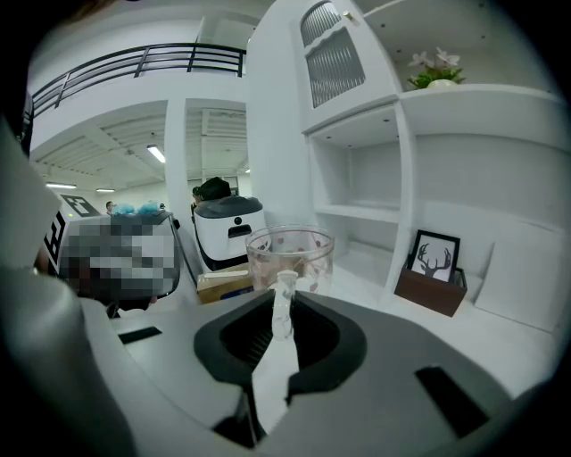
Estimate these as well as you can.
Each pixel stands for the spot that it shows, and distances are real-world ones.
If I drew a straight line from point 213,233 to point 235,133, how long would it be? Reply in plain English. The 3D distance between point 213,233 and point 235,133 comes to 2659 millimeters.
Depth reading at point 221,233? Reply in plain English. Point 221,233 has a depth from the camera of 832 millimeters.
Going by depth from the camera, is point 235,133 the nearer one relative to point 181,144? no
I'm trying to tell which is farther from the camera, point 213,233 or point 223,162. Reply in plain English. Out of point 213,233 and point 223,162, the one further from the camera is point 223,162.
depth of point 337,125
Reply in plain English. The camera depth at point 337,125 is 299 millimeters.
